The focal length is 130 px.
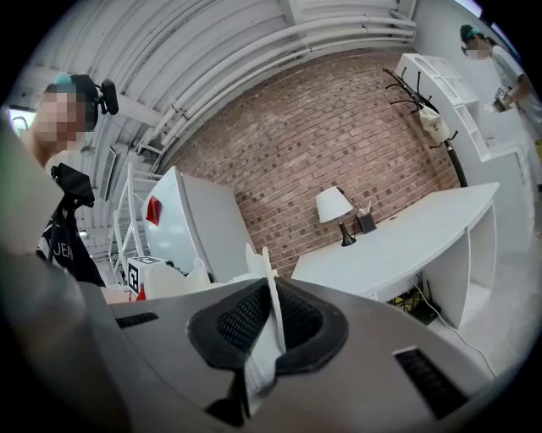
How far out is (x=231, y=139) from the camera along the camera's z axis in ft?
3.763

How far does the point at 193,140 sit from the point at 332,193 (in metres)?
1.691

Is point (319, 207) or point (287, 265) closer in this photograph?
point (319, 207)

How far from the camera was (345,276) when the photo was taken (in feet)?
1.456

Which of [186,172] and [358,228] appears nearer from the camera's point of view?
[358,228]

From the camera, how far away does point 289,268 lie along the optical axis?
3.313 ft

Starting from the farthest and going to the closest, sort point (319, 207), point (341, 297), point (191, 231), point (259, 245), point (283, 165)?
point (259, 245) > point (283, 165) > point (319, 207) > point (191, 231) > point (341, 297)

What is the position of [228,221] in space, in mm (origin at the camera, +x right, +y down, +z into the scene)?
(-305, 39, 855)

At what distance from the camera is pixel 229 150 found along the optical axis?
1.157 m

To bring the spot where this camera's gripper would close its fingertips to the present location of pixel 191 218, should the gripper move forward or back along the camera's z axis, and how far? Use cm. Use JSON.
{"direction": "forward", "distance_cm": 46.6}

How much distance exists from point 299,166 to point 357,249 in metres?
0.718

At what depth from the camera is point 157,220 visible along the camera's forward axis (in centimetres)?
59.3

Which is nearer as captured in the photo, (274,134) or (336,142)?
(336,142)

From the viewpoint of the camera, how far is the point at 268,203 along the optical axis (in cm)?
105.1

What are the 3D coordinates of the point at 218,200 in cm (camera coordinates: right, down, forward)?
(-37.5, -10.9, 85.3)

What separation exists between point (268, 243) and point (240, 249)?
0.927ft

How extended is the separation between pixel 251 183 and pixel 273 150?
0.338m

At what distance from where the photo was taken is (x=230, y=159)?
3.780 ft

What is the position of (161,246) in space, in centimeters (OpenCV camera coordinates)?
(-64.7, 18.1, 59.7)

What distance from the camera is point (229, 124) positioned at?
115.3cm

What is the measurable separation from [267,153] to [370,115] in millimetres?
967

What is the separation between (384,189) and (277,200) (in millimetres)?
845

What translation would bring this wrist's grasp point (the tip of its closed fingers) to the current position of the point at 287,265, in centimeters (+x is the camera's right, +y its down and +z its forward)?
(13.2, 36.6, 90.8)

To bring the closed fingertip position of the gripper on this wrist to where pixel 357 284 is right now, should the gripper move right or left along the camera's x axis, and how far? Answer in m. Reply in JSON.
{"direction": "right", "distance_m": 0.301}

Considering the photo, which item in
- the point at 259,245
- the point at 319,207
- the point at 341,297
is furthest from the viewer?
the point at 259,245

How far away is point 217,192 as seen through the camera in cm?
87.1

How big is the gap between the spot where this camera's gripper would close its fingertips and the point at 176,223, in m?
0.632
